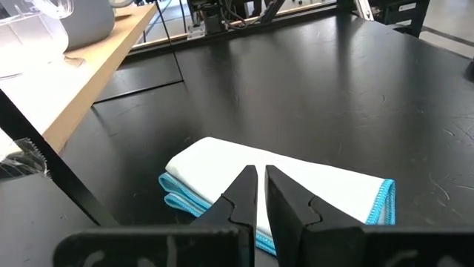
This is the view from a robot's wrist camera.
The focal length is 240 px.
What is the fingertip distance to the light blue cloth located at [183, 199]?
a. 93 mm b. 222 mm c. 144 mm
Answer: c
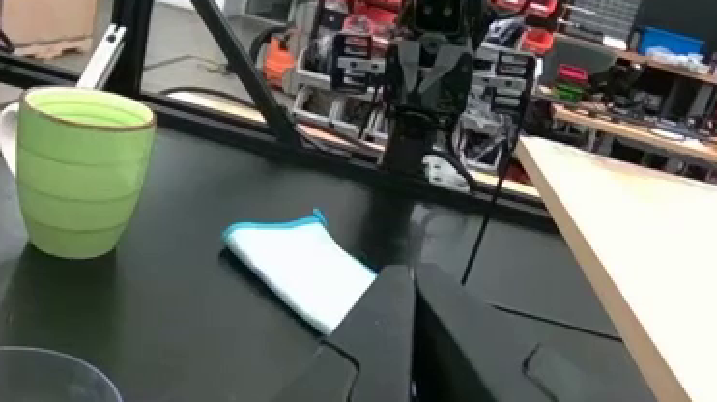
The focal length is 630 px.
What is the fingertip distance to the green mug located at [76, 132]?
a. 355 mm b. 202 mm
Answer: a
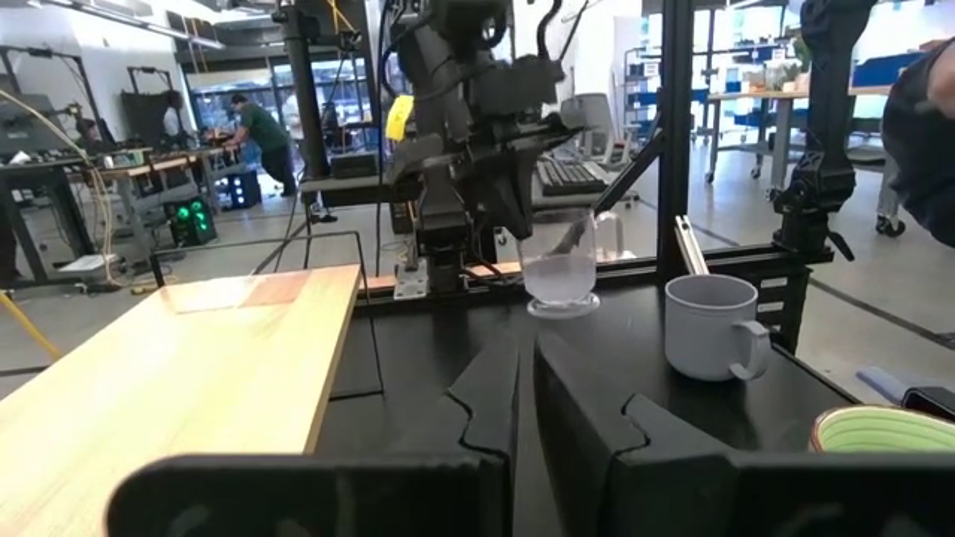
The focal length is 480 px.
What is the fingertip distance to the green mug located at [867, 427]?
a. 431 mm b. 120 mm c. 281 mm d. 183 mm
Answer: c
